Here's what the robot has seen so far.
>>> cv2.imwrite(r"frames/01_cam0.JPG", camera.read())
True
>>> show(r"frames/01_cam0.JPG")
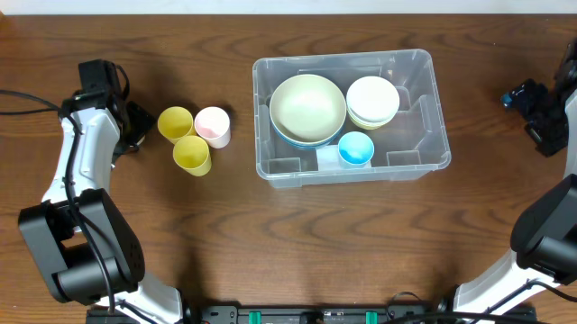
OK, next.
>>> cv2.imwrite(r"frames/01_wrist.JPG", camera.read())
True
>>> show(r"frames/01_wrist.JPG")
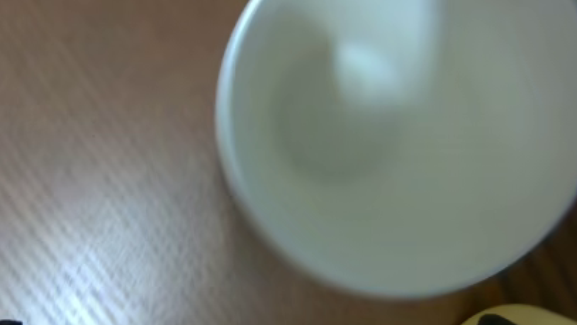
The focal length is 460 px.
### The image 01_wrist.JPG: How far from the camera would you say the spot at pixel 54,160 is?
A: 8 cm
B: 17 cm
B

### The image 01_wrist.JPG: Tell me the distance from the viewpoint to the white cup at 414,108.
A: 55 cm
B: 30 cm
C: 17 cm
C

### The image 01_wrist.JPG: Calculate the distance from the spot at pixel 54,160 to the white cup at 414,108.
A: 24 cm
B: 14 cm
B

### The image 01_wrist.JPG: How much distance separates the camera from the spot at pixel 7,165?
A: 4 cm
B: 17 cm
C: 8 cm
B

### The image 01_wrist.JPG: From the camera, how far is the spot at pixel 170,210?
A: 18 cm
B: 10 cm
A

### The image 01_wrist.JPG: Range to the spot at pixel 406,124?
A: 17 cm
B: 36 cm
A

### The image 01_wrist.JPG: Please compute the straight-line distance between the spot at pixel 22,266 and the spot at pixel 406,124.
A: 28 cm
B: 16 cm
B

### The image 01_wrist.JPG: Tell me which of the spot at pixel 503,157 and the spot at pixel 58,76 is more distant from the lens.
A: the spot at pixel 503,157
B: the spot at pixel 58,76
B

